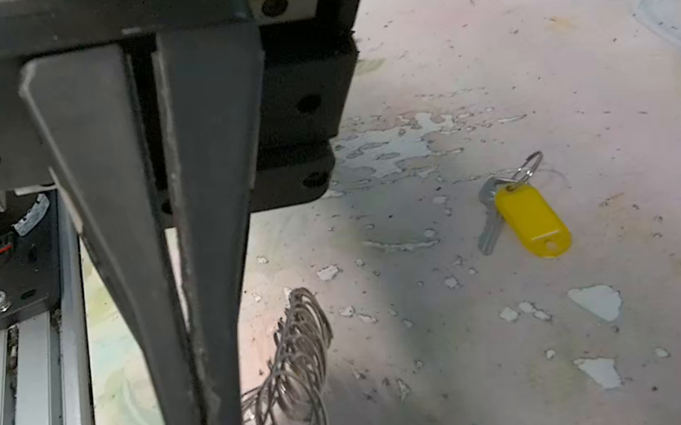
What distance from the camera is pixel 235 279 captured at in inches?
3.59

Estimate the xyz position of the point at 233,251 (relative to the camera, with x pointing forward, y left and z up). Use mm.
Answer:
(91, 18, -6)

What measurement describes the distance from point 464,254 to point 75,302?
234 millimetres

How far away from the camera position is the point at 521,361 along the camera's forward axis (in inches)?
10.58

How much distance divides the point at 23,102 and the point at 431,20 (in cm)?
43.4

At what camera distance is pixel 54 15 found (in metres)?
0.090

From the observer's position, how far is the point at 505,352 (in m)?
0.272

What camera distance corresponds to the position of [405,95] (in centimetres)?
42.0

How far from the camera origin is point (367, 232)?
33.4 cm

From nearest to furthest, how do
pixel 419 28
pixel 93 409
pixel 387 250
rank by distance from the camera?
pixel 93 409
pixel 387 250
pixel 419 28

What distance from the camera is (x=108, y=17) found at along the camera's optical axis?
92 millimetres

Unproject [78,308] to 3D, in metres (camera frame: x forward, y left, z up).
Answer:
(0.325, 0.167, -0.058)

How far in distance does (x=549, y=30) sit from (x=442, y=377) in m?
0.277

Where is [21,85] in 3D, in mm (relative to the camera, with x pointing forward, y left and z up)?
(83, 52, 20)

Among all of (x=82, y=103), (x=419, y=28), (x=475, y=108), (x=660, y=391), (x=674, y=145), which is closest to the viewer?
(x=82, y=103)

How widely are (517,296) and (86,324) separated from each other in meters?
0.240

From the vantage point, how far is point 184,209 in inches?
3.52

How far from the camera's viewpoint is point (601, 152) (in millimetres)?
352

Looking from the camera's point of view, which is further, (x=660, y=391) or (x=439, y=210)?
(x=439, y=210)

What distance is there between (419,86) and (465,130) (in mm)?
58

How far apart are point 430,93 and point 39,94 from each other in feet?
1.160

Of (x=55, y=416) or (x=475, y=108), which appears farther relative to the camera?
(x=475, y=108)

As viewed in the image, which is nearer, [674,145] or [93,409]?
[93,409]
